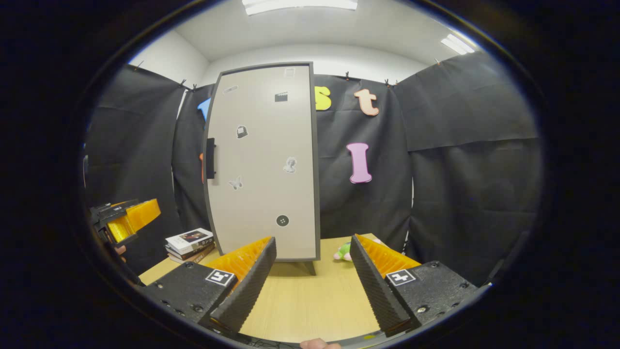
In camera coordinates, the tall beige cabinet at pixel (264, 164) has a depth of 0.45 m.
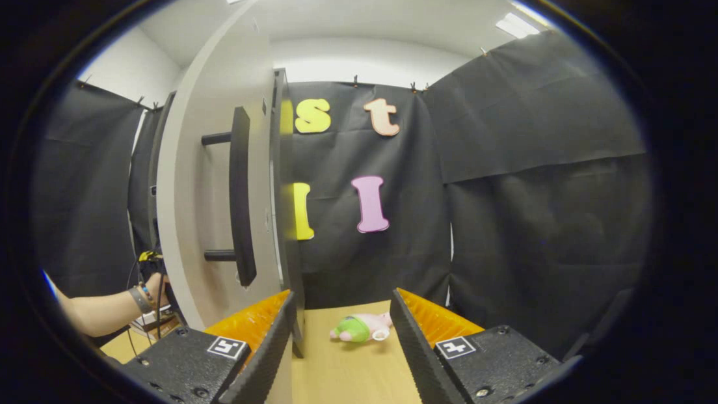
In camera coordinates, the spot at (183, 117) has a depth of 0.07 m.
